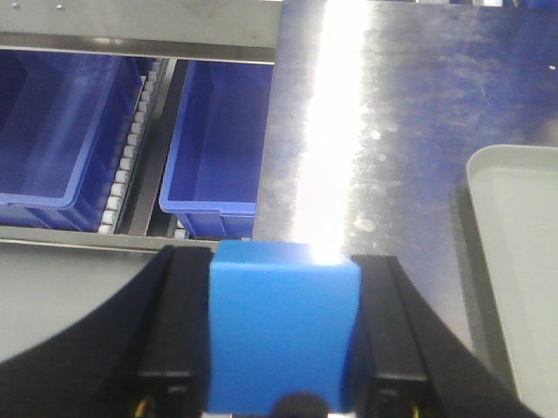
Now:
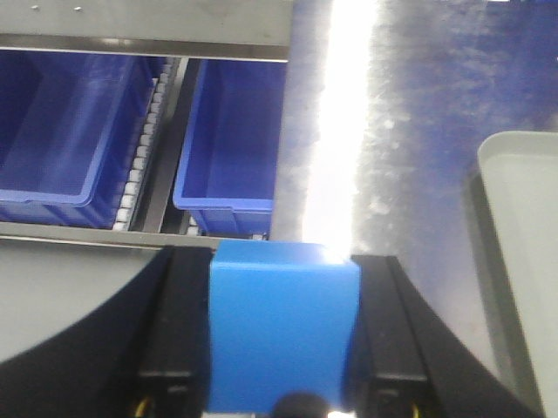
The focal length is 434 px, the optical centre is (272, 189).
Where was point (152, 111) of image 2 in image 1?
[139, 110]
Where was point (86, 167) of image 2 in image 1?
[71, 168]
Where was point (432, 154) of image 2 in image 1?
[419, 167]
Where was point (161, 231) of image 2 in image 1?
[148, 234]
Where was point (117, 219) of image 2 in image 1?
[102, 222]
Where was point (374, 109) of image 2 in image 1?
[362, 118]
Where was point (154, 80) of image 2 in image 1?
[142, 78]
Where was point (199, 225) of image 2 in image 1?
[186, 228]
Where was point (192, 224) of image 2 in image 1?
[179, 227]
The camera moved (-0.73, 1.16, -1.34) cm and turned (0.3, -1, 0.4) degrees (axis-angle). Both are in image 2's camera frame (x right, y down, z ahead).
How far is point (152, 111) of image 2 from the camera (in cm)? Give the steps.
In image 1: (139, 110)
Lens distortion: small
Without the rotation = (139, 110) rotated by (-0.3, 1, -0.4) degrees = (147, 114)
Shift in x = 147 − 152 = -5 px, too small to triangulate
Depth by eye ≈ 115.6 cm
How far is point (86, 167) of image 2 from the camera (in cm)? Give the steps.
In image 1: (71, 168)
Lens distortion: small
Without the rotation = (71, 168) rotated by (-0.3, 1, -0.4) degrees = (80, 172)
Shift in x = 80 − 86 = -6 px, too small to triangulate
Depth by eye ≈ 101.8 cm
